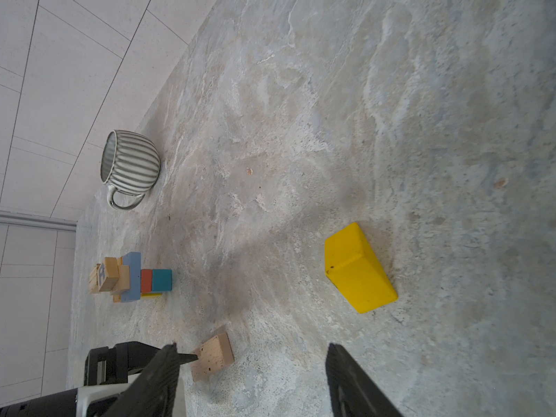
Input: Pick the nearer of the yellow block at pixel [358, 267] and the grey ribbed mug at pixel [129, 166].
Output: The yellow block is the nearer one.
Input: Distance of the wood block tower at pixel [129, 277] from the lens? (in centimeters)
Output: Somewhere near 28.1 cm.
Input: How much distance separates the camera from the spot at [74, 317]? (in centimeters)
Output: Somewhere near 59.6 cm.
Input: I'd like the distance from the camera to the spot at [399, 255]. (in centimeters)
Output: About 16.9 cm.
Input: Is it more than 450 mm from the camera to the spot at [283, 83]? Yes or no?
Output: No
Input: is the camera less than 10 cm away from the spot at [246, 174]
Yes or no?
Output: No
